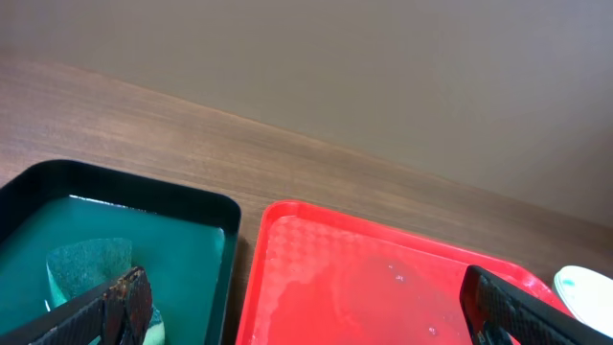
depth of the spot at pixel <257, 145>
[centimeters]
About 52.7 centimeters.
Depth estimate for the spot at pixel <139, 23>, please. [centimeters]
About 50.2 centimeters.
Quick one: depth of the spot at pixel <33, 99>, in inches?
About 16.7 inches.
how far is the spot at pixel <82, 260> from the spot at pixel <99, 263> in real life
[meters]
About 0.011 meters.
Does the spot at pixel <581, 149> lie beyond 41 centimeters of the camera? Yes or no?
Yes.
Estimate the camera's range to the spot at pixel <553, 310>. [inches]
About 2.6 inches.
